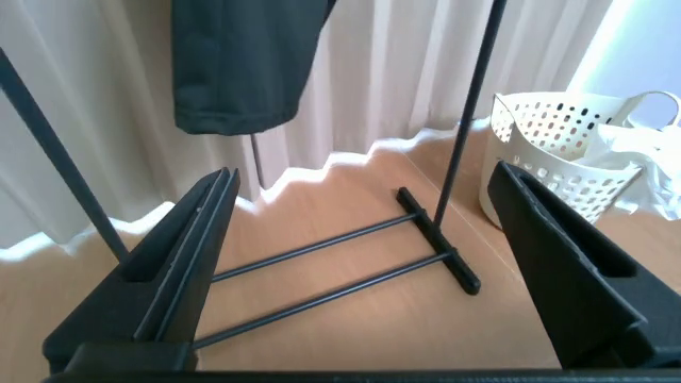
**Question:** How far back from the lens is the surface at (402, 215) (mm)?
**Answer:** 1153 mm

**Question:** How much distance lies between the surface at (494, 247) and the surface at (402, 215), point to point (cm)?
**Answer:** 29.2 cm

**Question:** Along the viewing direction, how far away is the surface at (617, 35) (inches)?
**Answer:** 52.7 in

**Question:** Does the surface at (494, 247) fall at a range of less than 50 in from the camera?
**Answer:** yes

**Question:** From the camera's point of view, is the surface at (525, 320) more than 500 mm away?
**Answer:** yes

